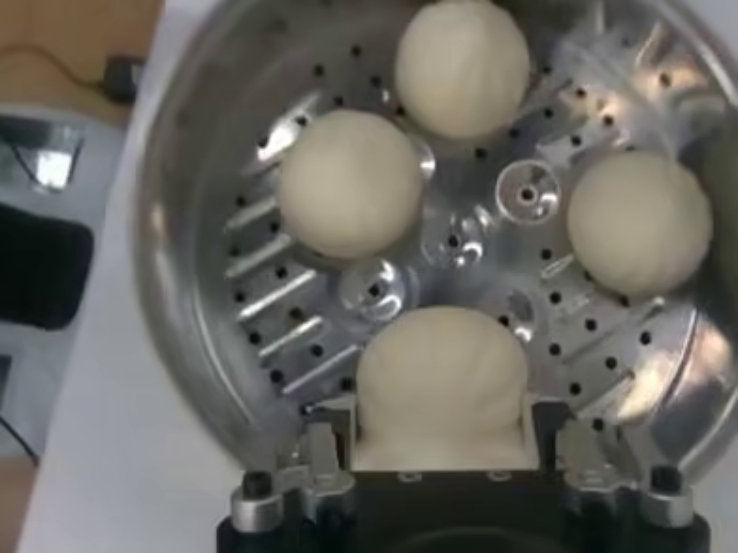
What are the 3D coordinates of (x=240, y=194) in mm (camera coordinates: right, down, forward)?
(-70, -45, 346)

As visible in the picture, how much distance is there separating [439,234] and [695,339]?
146 mm

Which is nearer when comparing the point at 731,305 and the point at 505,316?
the point at 731,305

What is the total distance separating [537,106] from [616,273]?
0.104 m

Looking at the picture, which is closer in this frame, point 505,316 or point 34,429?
point 505,316

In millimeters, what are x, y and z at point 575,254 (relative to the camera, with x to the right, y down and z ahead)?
(115, -12, 338)

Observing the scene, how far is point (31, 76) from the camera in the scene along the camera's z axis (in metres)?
1.301

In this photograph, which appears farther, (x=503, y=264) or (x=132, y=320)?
(x=132, y=320)

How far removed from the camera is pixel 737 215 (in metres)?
0.297

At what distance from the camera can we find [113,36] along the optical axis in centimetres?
131.9

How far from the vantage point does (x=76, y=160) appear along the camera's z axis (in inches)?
41.17

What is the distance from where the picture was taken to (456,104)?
0.313 metres

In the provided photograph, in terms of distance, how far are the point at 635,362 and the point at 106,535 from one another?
1.242ft

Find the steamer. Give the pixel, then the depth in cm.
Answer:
(183,158), 31.1 cm

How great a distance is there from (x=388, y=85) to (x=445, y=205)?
0.078 m

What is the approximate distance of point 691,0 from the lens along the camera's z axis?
530 millimetres

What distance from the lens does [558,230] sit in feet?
1.122

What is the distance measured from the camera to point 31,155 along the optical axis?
1.052m
